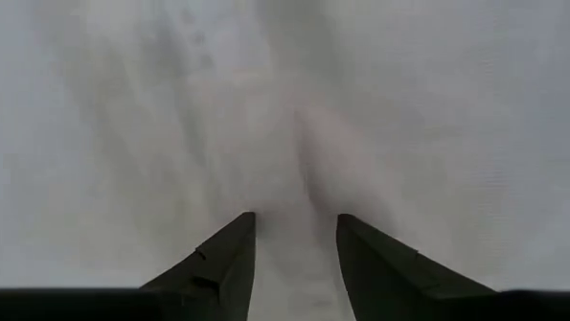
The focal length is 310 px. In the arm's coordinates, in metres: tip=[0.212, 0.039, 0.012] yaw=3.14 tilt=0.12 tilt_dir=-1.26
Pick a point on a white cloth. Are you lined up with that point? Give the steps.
White cloth: at (283, 144)
Going straight down, the gripper lands at: (292, 211)
Error right in the image ~ -0.004 m
Error up in the image ~ 0.027 m
Image right, in the arm's axes = (cos(yaw), sin(yaw)) = (cos(3.14), sin(3.14)) = (-1.000, 0.002)
Image up, in the arm's axes = (-sin(yaw), cos(yaw)) = (-0.002, -1.000)
Move = error right * image right + error up * image up = -0.004 * (-1.000, 0.002) + 0.027 * (-0.002, -1.000) = (0.004, -0.027) m
New position = tip + move = (0.212, 0.039) + (0.004, -0.027) = (0.216, 0.012) m
Length of the move = sqrt(0.004**2 + (-0.027)**2) = 0.027 m
Lined up (within 0.02 m)? 0.027 >= 0.02, so no
